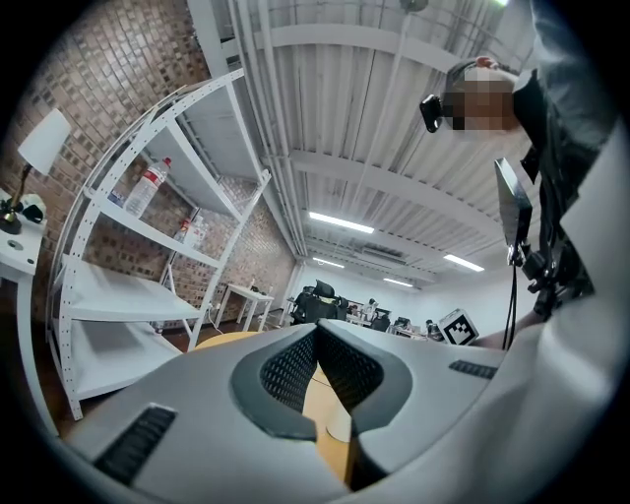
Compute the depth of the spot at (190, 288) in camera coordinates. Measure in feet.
4.5

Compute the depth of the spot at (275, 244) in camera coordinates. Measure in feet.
11.3

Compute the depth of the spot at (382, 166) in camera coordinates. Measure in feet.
5.8

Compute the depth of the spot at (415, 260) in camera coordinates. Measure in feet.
12.3

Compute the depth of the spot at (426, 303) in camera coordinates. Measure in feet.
12.8

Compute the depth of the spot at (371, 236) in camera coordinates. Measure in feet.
10.7

